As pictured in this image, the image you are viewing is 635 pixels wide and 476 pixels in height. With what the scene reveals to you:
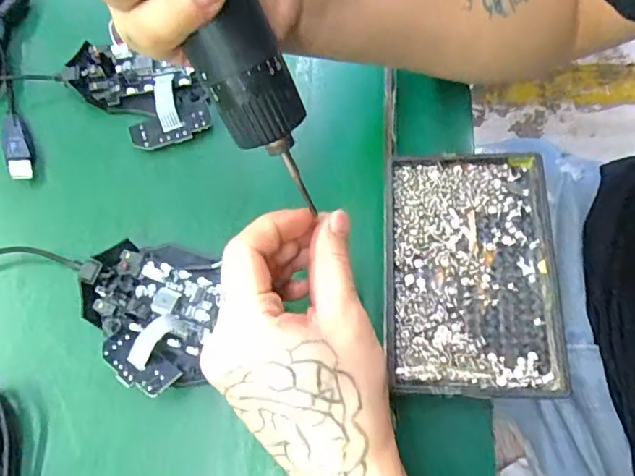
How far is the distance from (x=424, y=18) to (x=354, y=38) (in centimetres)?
4.3

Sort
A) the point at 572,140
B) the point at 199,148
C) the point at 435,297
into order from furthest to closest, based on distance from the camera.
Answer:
the point at 572,140, the point at 199,148, the point at 435,297

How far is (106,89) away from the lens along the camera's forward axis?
1.176 feet

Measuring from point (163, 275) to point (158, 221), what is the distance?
0.044m

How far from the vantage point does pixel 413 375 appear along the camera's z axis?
276mm

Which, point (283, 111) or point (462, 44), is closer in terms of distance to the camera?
point (283, 111)

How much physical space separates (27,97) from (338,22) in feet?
0.803

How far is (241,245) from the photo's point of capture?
0.724 feet

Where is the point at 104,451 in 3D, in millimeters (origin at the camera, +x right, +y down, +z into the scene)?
(-117, 117, 288)

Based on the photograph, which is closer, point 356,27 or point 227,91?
point 227,91

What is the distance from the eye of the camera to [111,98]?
1.183 feet

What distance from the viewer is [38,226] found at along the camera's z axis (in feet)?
1.097

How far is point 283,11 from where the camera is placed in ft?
0.727

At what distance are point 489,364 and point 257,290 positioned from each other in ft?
0.451

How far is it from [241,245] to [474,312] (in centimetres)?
14.0

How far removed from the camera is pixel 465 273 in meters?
0.294

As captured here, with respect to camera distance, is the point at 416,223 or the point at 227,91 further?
the point at 416,223

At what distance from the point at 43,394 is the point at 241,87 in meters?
0.223

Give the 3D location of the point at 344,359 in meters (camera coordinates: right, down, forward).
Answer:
(0.011, 0.048, 0.209)

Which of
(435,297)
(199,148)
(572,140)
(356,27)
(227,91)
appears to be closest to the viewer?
(227,91)

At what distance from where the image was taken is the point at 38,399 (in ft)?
0.991

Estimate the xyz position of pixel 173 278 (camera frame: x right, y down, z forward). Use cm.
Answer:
(-8.5, 2.4, 31.0)

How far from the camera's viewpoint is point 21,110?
367 millimetres
